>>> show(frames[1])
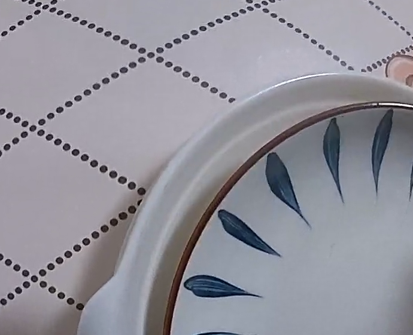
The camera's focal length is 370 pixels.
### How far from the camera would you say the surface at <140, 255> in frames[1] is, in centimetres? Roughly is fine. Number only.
10

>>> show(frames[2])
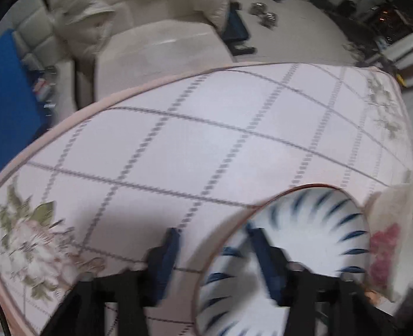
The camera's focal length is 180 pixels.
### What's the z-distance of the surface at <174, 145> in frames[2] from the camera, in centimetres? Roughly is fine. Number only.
12

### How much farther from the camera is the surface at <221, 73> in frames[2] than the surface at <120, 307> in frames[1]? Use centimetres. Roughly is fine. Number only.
3

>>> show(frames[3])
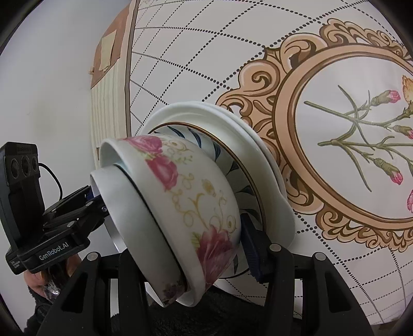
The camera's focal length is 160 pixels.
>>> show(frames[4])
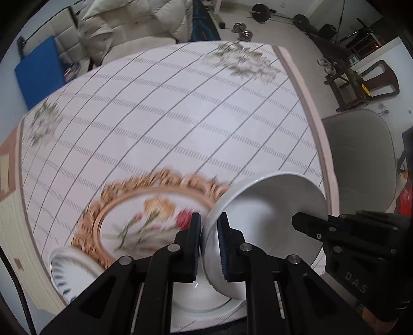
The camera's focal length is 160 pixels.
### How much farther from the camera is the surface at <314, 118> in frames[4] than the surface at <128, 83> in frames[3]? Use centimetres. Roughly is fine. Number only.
6

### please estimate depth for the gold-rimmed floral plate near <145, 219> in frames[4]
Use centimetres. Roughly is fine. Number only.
26

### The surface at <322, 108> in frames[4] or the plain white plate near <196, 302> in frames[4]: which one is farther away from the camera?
surface at <322, 108> in frames[4]

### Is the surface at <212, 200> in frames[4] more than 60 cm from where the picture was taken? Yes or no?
No

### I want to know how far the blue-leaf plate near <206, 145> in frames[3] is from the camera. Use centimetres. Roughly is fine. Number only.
13

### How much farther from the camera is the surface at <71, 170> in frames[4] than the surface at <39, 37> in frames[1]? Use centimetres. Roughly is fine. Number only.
8

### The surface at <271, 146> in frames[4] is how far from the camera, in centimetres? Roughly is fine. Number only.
29

